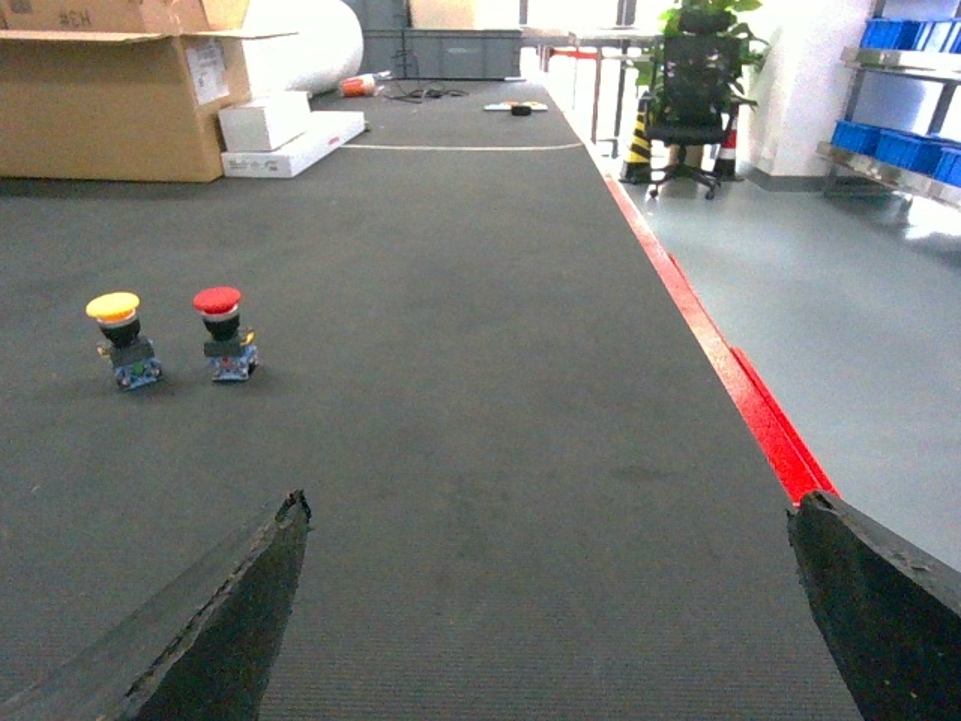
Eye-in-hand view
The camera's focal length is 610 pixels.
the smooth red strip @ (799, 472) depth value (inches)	17.3
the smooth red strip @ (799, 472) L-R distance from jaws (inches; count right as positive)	+8.4
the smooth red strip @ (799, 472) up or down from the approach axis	down
